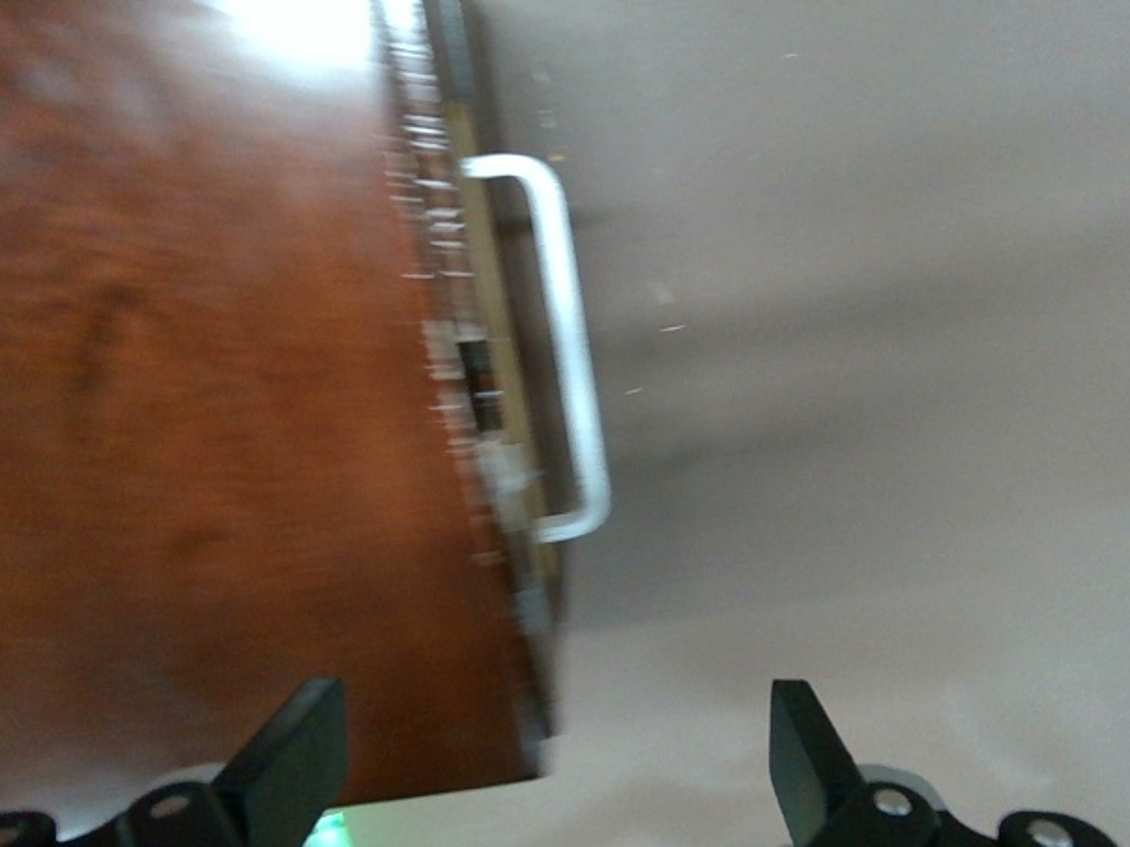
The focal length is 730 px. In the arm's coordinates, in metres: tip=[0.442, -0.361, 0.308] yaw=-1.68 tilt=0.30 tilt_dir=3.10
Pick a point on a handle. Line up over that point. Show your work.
Handle: pixel (537, 180)
Where the gripper would land: (572, 401)
Error right in the picture ≈ -0.012 m
Error up in the picture ≈ 0.100 m
Picture right, in the arm's axes = (cos(yaw), sin(yaw)) = (cos(-1.68), sin(-1.68)) = (-0.109, -0.994)
Picture up, in the arm's axes = (-sin(yaw), cos(yaw)) = (0.994, -0.109)
Move = error right × picture right + error up × picture up = -0.012 × (-0.109, -0.994) + 0.100 × (0.994, -0.109) = (0.101, 0.001) m
Goal = tip + move = (0.442, -0.361) + (0.101, 0.001) = (0.543, -0.360) m
Length of the move = √(0.101² + 0.001²) = 0.101 m
Already lined up (within 0.02 m)? 0.101 ≥ 0.02, so no
